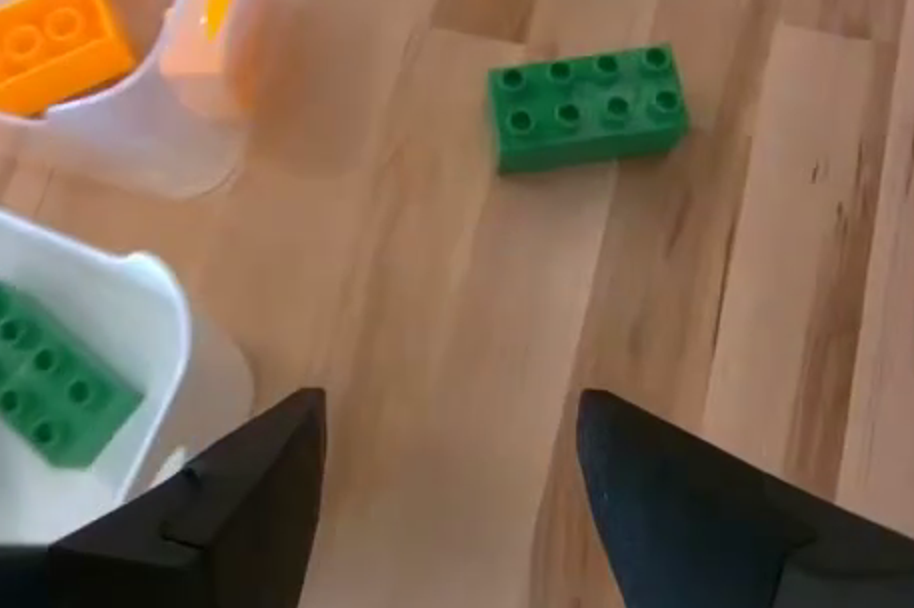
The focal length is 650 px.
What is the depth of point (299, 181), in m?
0.24
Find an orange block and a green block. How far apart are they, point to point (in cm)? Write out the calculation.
Orange block: at (43, 51), depth ~ 23.7 cm
Green block: at (589, 111), depth ~ 21.9 cm
Offset in the image plane ~ 19.8 cm
Depth offset = 23.7 - 21.9 = 1.8 cm
Straight-line distance = sqrt(offset in the image plane**2 + depth offset**2) = sqrt(19.8**2 + 1.8**2) = 19.9 cm
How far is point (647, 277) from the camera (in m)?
0.23
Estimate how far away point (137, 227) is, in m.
0.24
